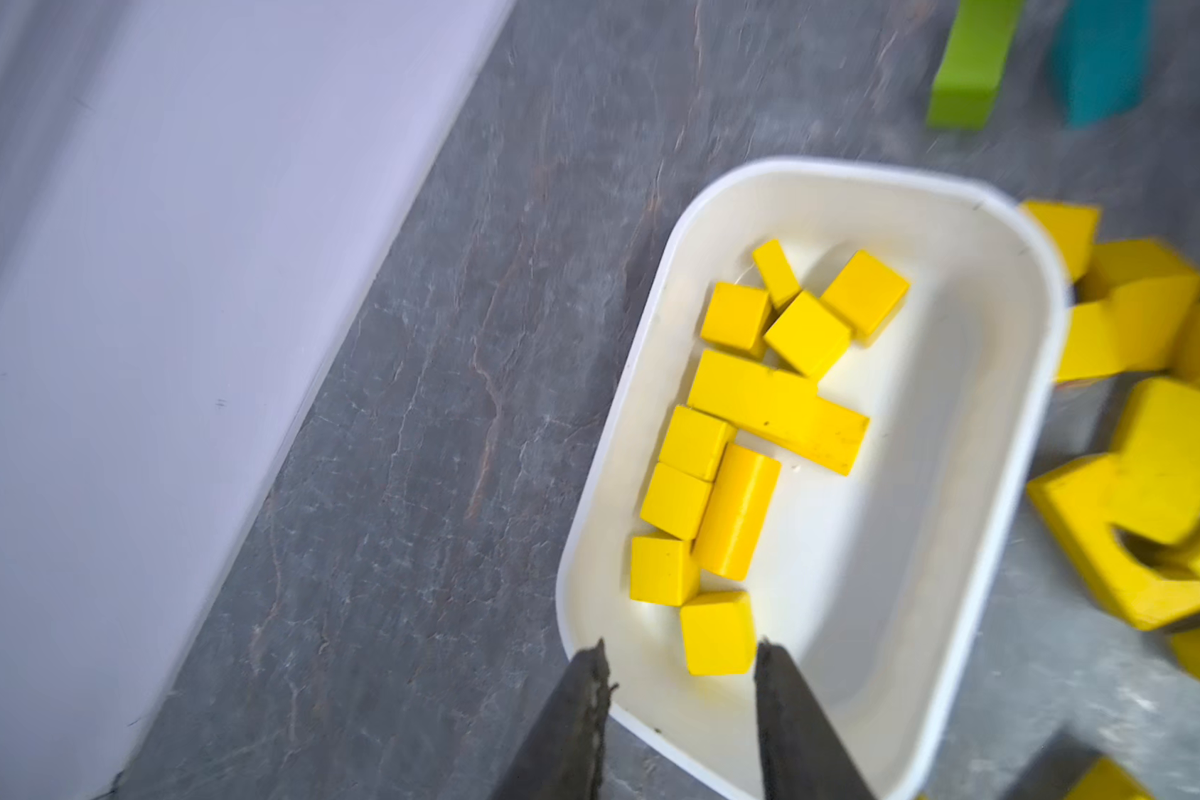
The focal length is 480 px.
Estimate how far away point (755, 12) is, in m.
0.311
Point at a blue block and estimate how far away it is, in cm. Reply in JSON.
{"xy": [1098, 58], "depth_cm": 21.8}
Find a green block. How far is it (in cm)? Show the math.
Pixel: (965, 87)
Edge pixels: (946, 45), (1005, 62)
Apparent size = √((1005 − 946)² + (62 − 45)²) = 61 px
True size ≈ 2.9 cm
Distance = focal length × true size ÷ apparent size = 480 × 2.9 ÷ 61 = 22.8 cm
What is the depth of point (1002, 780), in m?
0.212
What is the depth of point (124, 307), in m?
0.319
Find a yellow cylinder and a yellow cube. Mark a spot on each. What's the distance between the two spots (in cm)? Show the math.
Yellow cylinder: pixel (747, 476), depth ≈ 24.0 cm
Yellow cube: pixel (714, 618), depth ≈ 23.4 cm
Offset across the image ≈ 6.6 cm
Depth offset = 24.0 − 23.4 = 0.6 cm
Total distance = √(offset across the image² + depth offset²) = √(6.6² + 0.6²) = 6.6 cm
